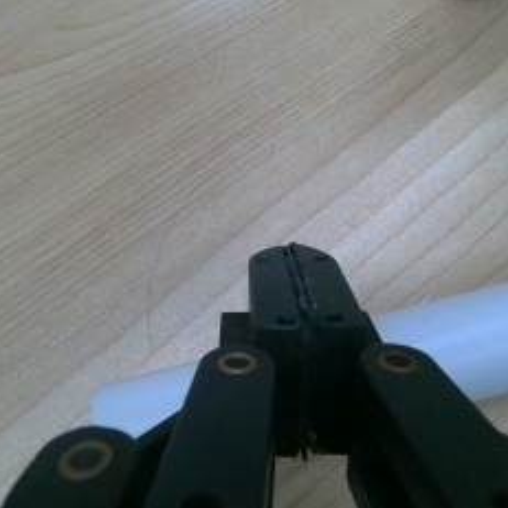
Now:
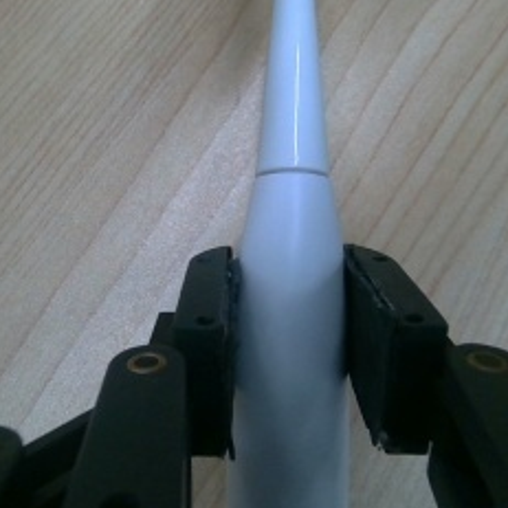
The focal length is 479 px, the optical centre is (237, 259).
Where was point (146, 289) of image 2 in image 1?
[364, 204]
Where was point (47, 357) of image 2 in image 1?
[273, 234]
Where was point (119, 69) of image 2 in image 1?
[378, 52]
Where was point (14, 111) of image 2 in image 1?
[293, 62]
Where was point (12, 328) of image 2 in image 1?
[251, 206]
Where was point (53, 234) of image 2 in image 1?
[301, 148]
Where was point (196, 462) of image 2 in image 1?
hidden
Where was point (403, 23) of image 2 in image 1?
out of view
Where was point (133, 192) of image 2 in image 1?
[370, 134]
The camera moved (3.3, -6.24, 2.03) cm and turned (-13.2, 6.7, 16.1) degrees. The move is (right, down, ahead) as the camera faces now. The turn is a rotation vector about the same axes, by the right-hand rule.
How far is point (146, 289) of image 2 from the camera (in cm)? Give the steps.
Same point in image 1: (364, 204)
Lens distortion: small
With the camera's turn undone = (364, 204) rotated by (13.2, -6.7, -16.1) degrees = (275, 64)
Shift in y = 64 - 289 = -225 px
Pixels from centre = 64 - 259 = -195 px
Depth = (focal length · move down - pixels from centre · move ahead) / shift = (479 · (-6.24) - (-195) · 2.03) / (-225) = (-2988.96 - (-395.85)) / (-225) = -2593.11 / (-225) = 11.5 cm
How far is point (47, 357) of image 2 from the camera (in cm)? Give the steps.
Same point in image 1: (273, 234)
Lens distortion: small
With the camera's turn undone = (273, 234) rotated by (13.2, -6.7, -16.1) degrees = (193, 120)
Shift in y = 120 - 357 = -237 px
Pixels from centre = 120 - 259 = -139 px
Depth = (focal length · move down - pixels from centre · move ahead) / shift = (479 · (-6.24) - (-139) · 2.03) / (-237) = (-2988.96 - (-282.17)) / (-237) = -2706.79 / (-237) = 11.4 cm
